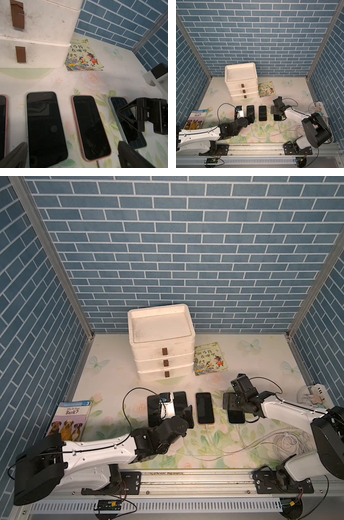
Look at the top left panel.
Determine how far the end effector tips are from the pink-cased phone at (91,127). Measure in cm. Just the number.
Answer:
14.8
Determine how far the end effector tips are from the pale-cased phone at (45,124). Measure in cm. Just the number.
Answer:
11.8
